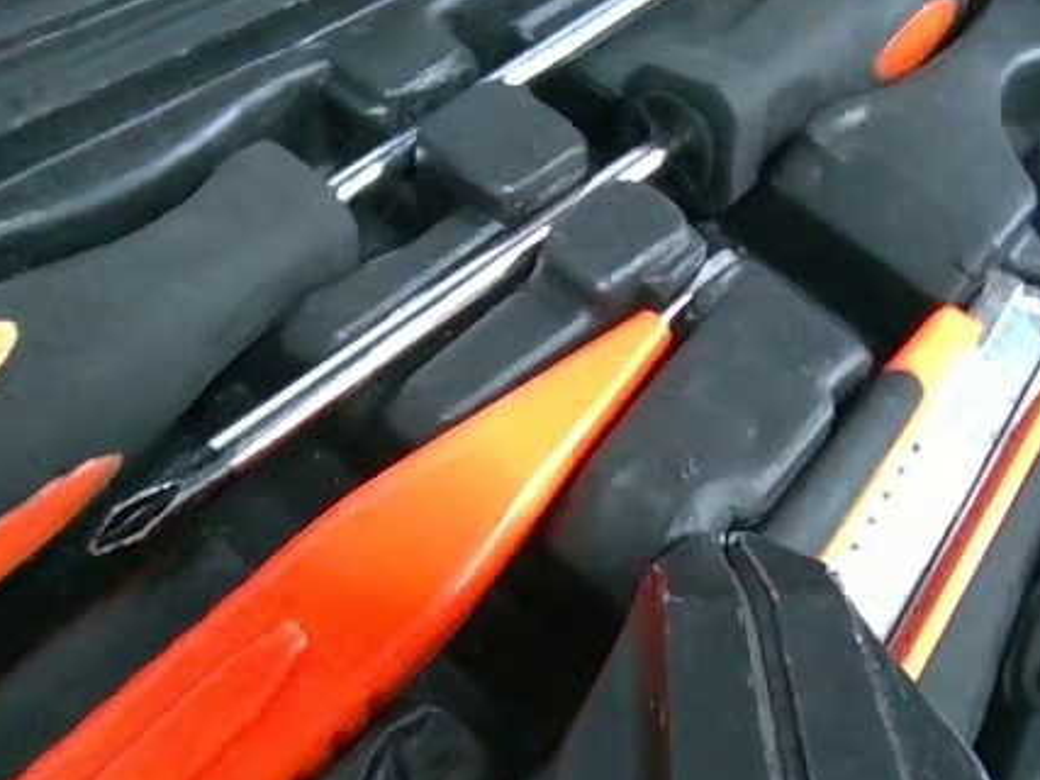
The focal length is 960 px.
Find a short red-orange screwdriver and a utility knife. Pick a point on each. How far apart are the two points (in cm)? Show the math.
Short red-orange screwdriver: at (356, 639), depth ≈ 8.7 cm
Utility knife: at (968, 457), depth ≈ 11.7 cm
Gap in the image plane ≈ 6.8 cm
Depth gap = 11.7 - 8.7 = 3.0 cm
Distance = √(gap in the image plane² + depth gap²) = √(6.8² + 3.0²) = 7.4 cm
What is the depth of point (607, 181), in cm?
12.3
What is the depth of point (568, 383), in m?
0.105
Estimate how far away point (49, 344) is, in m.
0.087
